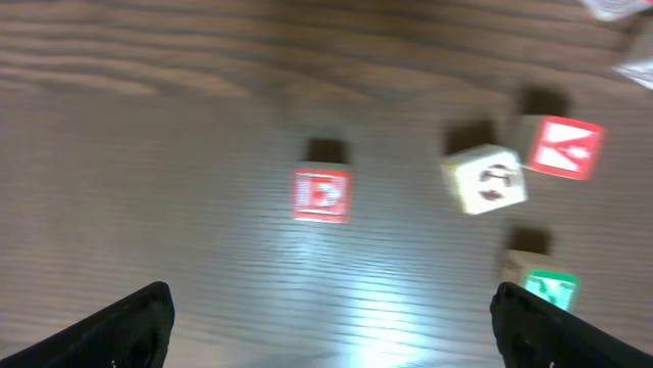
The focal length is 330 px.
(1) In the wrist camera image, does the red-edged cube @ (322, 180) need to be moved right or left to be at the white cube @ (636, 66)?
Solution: right
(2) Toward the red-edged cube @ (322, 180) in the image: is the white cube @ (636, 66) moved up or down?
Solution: down
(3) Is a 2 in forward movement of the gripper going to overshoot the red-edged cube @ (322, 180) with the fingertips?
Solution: no
